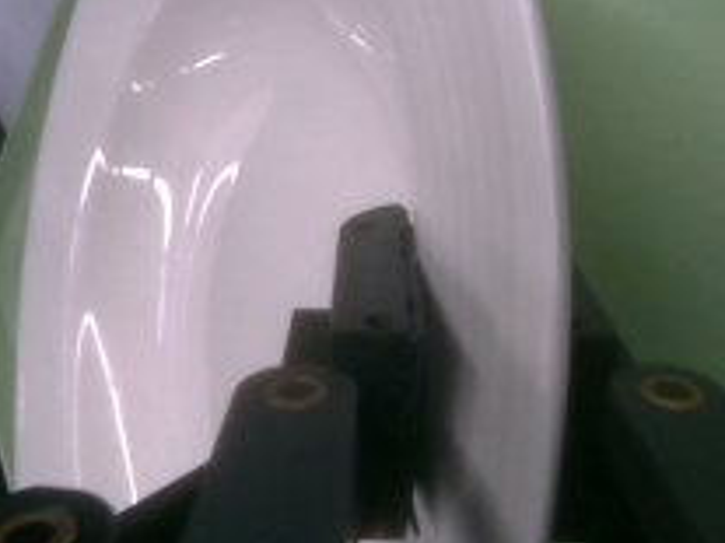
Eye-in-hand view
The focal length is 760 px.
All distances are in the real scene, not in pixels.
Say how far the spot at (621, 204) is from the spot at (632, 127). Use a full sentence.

As the crow flies, the spot at (621, 204) to the spot at (632, 127) is 13 millimetres.

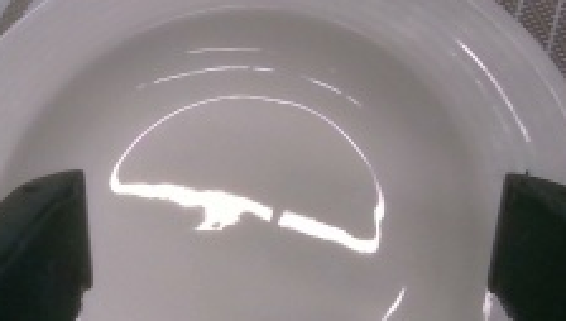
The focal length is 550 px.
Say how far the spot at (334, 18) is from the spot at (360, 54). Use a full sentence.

As the crow flies, the spot at (334, 18) to the spot at (360, 54) is 15 millimetres.

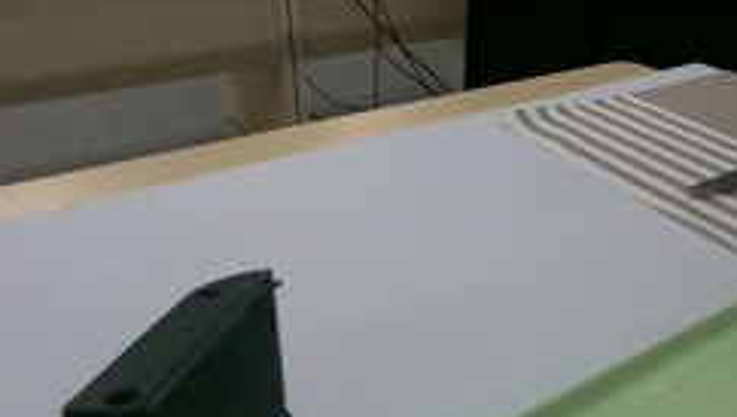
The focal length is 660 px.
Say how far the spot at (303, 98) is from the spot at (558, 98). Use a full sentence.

As the crow flies, the spot at (303, 98) to the spot at (558, 98) is 1425 millimetres.

